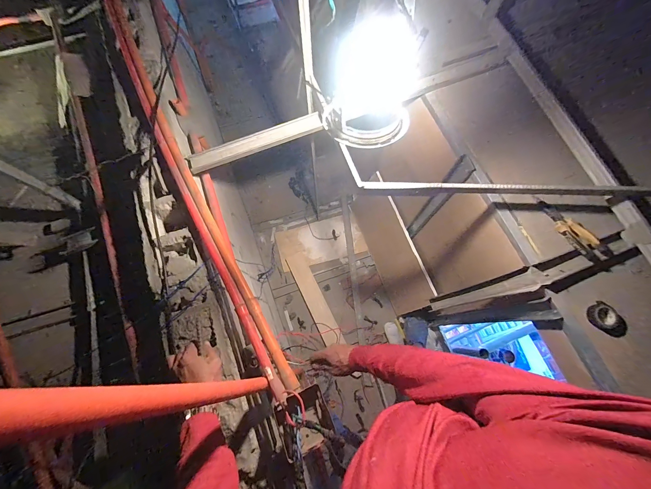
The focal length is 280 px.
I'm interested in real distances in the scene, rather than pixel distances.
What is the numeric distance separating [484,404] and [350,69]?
4.317ft

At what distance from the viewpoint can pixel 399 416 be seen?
0.446 m

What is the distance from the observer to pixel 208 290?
26.28 inches

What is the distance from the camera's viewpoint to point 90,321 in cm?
80.1

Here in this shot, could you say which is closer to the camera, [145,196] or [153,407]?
[153,407]

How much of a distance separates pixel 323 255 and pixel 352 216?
0.297 metres

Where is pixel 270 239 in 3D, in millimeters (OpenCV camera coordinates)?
(-334, -31, 1670)

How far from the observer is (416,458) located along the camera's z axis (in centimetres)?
33.1

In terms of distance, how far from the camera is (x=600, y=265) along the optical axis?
2.299 ft

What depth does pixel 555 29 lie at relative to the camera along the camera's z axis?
34.91 inches

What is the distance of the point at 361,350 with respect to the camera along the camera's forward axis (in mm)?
646

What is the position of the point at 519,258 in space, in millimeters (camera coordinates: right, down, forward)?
(504, 36, 717)

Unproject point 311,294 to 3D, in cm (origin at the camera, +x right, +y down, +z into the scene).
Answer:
(-8.0, 28.1, 154.1)

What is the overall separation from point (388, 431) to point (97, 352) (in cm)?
82.5

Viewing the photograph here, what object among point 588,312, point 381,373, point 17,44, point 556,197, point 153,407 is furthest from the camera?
point 17,44

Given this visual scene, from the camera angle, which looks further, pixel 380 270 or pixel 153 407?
pixel 380 270

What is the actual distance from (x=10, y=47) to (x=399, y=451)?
6.939ft

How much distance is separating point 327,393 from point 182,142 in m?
1.284

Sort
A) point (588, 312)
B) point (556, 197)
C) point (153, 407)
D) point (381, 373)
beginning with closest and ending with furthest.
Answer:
point (153, 407) → point (381, 373) → point (588, 312) → point (556, 197)

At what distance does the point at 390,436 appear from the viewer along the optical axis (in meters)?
0.407

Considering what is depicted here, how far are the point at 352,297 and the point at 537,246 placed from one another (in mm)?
982

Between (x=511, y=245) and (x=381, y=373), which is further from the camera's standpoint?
(x=511, y=245)

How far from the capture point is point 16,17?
115.8 centimetres
